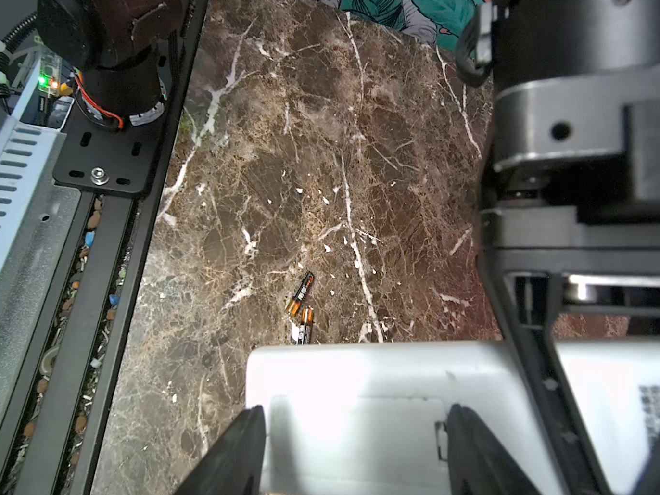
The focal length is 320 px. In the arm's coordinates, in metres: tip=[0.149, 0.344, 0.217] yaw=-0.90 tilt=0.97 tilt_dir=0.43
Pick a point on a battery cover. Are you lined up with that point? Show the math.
Battery cover: pixel (359, 437)
Spot straight below the gripper: (336, 426)
Offset right in the image ≈ 0.008 m
Offset up in the image ≈ -0.003 m
Image right, in the arm's axes = (cos(yaw), sin(yaw)) = (cos(-0.90), sin(-0.90)) = (0.622, -0.783)
Image up, in the arm's axes = (-sin(yaw), cos(yaw)) = (0.783, 0.622)
Move = offset right × image right + offset up × image up = 0.008 × (0.622, -0.783) + (-0.003) × (0.783, 0.622) = (0.003, -0.008) m
Target = tip + move = (0.149, 0.344) + (0.003, -0.008) = (0.152, 0.336) m
Distance to move = √(0.003² + (-0.008)²) = 0.009 m
Lined up (within 0.02 m)? 0.009 < 0.02, so yes
